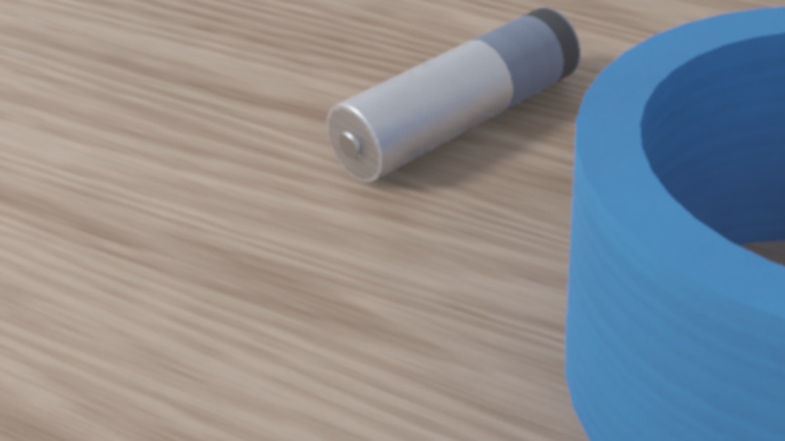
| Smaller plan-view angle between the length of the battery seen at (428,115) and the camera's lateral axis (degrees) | 42 deg |
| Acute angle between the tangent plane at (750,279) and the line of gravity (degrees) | 90 deg |
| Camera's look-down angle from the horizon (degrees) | 36 deg |
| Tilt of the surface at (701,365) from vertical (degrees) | 0 deg |
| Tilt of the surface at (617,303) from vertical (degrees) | 0 deg |
